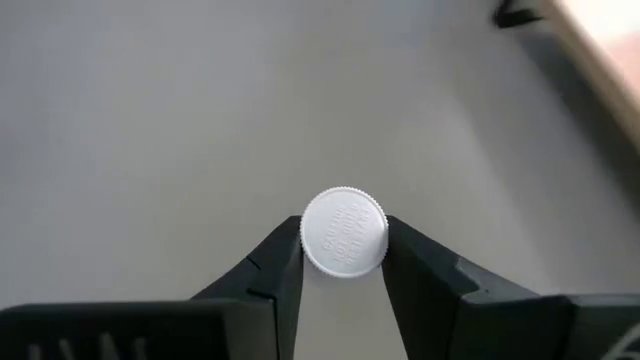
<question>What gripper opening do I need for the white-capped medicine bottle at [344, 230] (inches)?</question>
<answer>1.0 in</answer>
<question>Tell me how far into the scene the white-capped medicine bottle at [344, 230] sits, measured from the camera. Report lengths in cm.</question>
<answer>9.4 cm</answer>
